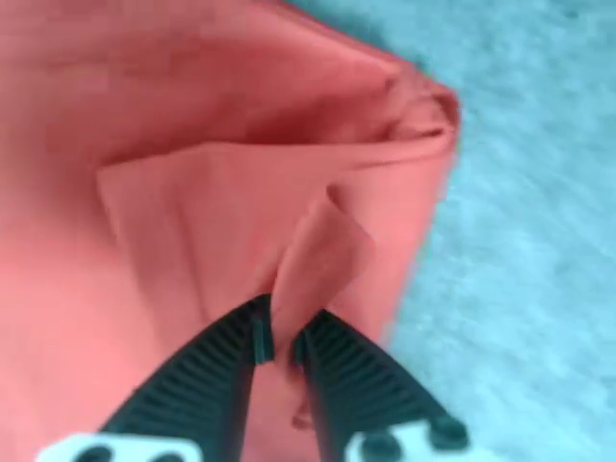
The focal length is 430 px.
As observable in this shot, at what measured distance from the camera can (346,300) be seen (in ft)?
0.43

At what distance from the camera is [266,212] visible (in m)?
0.13

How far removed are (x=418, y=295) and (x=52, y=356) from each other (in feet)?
0.40

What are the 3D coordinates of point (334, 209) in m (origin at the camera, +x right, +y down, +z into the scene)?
(0.008, -0.006, 0.124)

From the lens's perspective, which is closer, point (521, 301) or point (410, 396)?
point (410, 396)

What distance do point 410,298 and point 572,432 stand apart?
8.1 centimetres

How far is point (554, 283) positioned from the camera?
138 mm

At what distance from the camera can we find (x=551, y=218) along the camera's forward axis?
131mm

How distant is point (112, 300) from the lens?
0.446ft

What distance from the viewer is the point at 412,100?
11.3 cm

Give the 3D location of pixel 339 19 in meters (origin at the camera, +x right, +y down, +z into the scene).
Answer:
(0.009, -0.055, 0.114)

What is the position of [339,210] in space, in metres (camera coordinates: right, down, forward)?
(0.009, -0.006, 0.124)

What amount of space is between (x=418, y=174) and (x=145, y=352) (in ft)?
0.33

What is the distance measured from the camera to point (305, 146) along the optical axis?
0.12 m

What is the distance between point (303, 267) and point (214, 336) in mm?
32

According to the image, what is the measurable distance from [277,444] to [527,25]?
14.4 cm

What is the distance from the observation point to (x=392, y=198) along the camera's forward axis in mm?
121

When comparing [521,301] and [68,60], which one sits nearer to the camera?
[68,60]

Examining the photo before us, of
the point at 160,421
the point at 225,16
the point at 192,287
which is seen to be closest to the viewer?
the point at 160,421

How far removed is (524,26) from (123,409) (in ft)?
0.43

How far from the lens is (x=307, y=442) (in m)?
0.14

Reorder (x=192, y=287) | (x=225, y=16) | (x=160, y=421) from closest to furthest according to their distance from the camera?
(x=160, y=421) < (x=225, y=16) < (x=192, y=287)

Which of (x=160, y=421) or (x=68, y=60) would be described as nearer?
(x=160, y=421)
